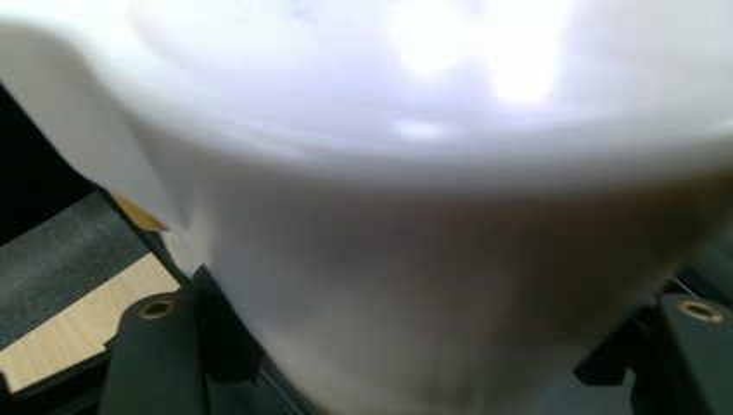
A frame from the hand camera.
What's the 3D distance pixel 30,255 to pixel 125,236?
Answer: about 32.5 centimetres
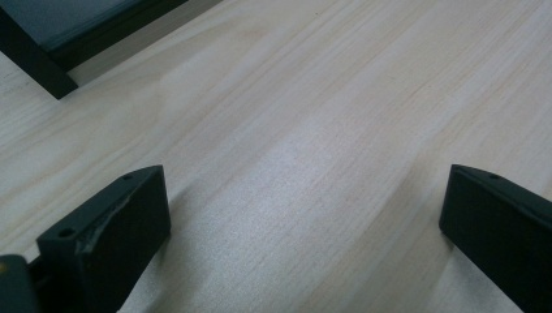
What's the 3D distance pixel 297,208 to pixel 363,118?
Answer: about 5.9 centimetres
